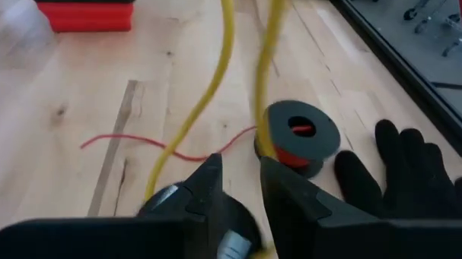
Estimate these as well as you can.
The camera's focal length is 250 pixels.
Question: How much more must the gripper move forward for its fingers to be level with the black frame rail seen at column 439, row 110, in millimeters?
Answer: 182 millimeters or so.

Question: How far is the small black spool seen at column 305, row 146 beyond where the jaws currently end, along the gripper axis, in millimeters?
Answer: I'd say 82 millimeters.

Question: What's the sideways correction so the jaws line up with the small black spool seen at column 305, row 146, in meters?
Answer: 0.058 meters to the right, roughly.

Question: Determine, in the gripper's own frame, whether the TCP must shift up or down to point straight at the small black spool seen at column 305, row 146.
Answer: Go down.

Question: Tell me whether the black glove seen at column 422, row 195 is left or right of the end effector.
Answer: My answer: right.

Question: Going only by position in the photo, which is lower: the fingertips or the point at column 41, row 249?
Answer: The point at column 41, row 249 is lower in the photo.

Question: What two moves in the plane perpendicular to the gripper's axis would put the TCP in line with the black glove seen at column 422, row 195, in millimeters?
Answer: The in-plane displacement from the gripper axis to the black glove seen at column 422, row 195 amounts to 156 millimeters to the right and 70 millimeters down.

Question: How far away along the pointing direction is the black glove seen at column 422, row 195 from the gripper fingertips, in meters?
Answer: Approximately 0.073 meters.

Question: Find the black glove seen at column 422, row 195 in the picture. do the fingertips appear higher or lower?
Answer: In the picture, the fingertips appear higher than the black glove seen at column 422, row 195.

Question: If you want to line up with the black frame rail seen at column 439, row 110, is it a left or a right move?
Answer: Pretty sure it's right.

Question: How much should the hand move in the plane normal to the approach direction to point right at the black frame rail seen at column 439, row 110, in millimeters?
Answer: You'd move 249 millimeters to the right and 31 millimeters down.

